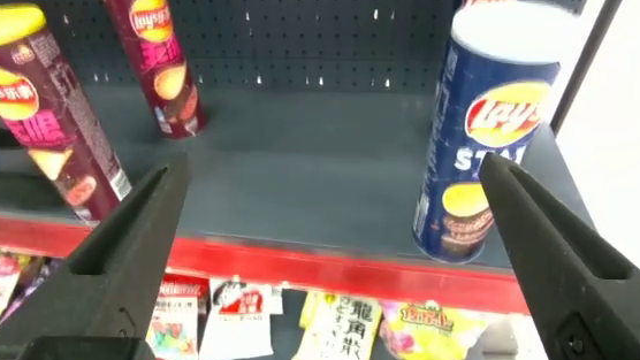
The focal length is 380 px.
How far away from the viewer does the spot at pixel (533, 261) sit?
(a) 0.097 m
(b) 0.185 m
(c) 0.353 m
a

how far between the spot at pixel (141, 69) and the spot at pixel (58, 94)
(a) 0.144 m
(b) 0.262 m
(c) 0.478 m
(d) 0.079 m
a

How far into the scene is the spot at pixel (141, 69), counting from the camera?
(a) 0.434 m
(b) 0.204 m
a

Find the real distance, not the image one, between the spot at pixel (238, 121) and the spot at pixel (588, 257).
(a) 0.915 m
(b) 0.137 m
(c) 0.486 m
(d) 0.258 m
c

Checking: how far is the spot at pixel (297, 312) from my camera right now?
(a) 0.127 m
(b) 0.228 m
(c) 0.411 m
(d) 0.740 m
d

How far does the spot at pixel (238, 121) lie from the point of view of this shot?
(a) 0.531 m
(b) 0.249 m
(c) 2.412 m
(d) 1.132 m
a

